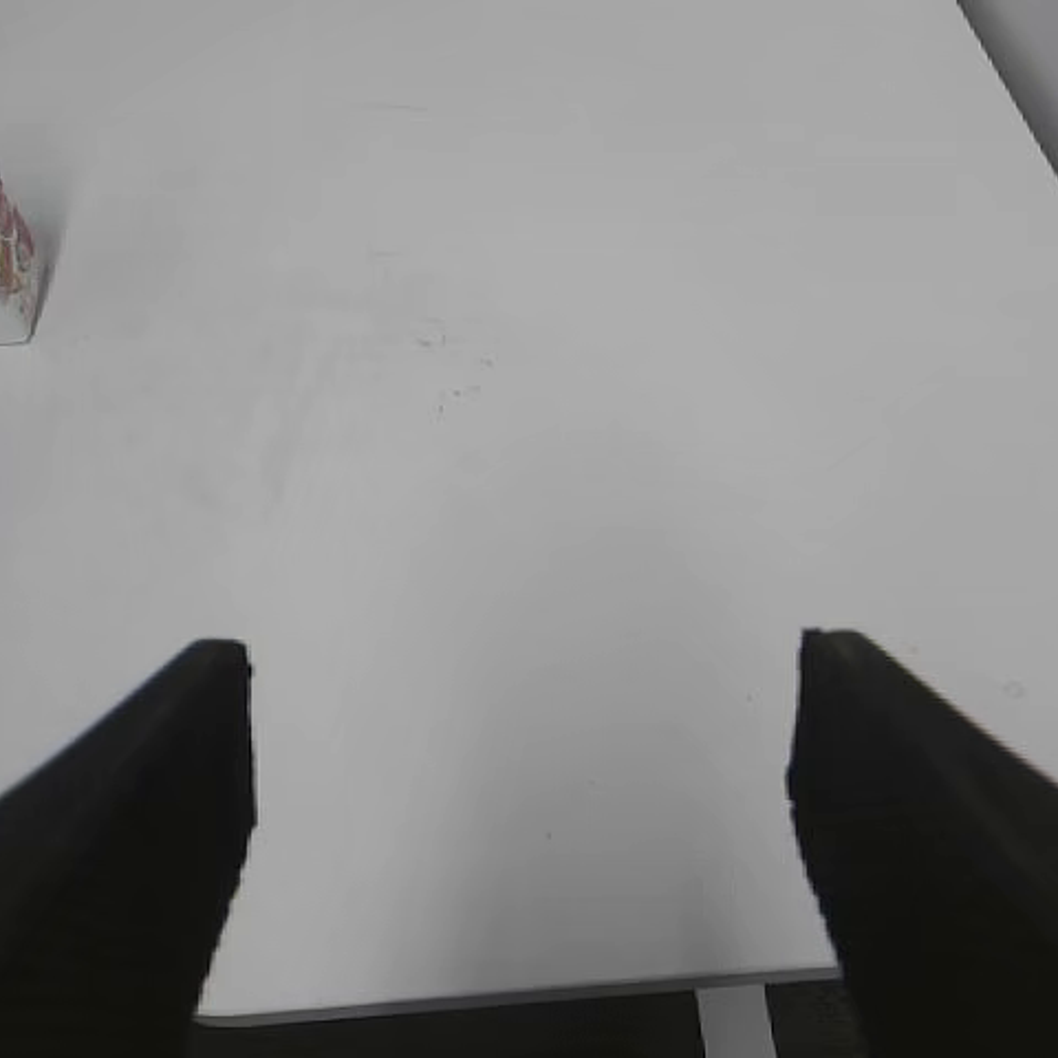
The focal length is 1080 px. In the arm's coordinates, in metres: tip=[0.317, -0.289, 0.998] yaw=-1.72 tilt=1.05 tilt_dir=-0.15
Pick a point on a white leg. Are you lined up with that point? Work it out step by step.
White leg: at (732, 1026)
Going straight down, the gripper lands at: (519, 1056)
Gap right in the image ≈ 0.064 m
Gap up in the image ≈ 0.010 m
Image right, in the arm's axes = (cos(yaw), sin(yaw)) = (cos(-1.72), sin(-1.72)) = (-0.149, -0.989)
Image up, in the arm's axes = (-sin(yaw), cos(yaw)) = (0.989, -0.149)
Move = gap right * image right + gap up * image up = 0.064 * (-0.149, -0.989) + 0.010 * (0.989, -0.149) = (0.000, -0.065) m
New position = tip + move = (0.317, -0.289) + (0.000, -0.065) = (0.317, -0.354) m
Length of the move = sqrt(0.000^2 + (-0.065)^2) = 0.065 m
Lined up (within 0.02 m)? 0.065 >= 0.02, so no
